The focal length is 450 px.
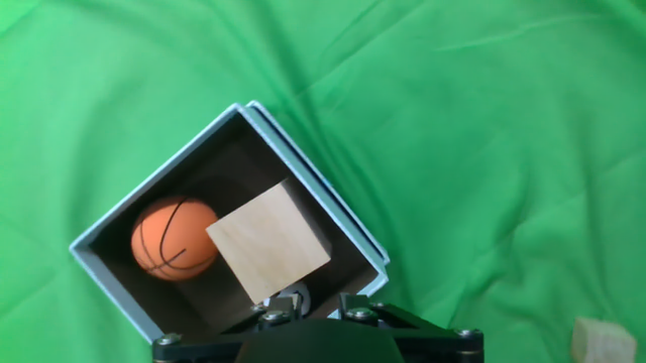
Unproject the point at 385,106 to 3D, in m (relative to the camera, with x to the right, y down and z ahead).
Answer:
(0.045, -0.054, 0.349)

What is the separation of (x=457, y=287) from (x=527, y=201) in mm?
84

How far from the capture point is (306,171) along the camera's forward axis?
1.032ft

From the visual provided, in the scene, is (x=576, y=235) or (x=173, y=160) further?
(x=576, y=235)

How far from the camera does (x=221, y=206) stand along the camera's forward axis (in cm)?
35.9

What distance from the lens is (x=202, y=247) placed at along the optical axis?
0.31 metres

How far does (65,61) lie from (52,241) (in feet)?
0.48

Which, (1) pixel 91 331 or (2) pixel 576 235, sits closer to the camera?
(2) pixel 576 235

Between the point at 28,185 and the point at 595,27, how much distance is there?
17.88 inches

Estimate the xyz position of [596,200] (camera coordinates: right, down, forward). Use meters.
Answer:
(0.201, 0.017, 0.341)

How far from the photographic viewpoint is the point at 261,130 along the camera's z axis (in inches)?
11.16

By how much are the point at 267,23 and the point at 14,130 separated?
8.76 inches

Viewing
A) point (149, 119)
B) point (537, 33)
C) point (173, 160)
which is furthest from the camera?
point (149, 119)

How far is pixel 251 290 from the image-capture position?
0.30 meters

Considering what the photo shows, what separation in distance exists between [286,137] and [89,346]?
0.24 meters

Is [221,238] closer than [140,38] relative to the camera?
Yes

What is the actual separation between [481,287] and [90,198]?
31.6cm

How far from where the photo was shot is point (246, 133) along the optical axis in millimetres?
353

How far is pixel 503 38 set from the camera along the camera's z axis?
34.0cm

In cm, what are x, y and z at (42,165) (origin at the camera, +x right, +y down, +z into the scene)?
(-22.8, -0.9, 36.9)

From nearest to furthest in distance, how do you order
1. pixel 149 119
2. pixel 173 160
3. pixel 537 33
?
pixel 173 160 → pixel 537 33 → pixel 149 119

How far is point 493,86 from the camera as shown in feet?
1.12

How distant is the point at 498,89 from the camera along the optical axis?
1.123 feet
